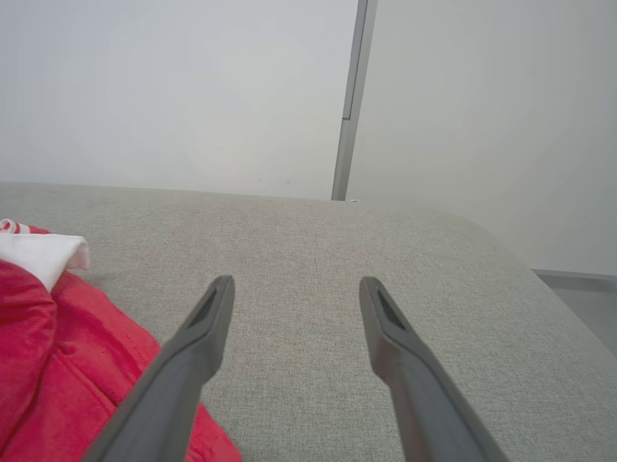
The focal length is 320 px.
the spot at pixel column 414, row 18 distance from viewpoint	55.4 centimeters
the spot at pixel column 566, row 375 distance to camera	25.4 centimeters
depth diff the spot at pixel column 324, row 115 - the spot at pixel column 51, row 256	41.8 centimeters
depth reading for the spot at pixel column 343, row 282	30.8 centimeters
depth to the spot at pixel column 445, row 281	33.4 centimeters
measured depth of the spot at pixel column 479, row 384	23.5 centimeters
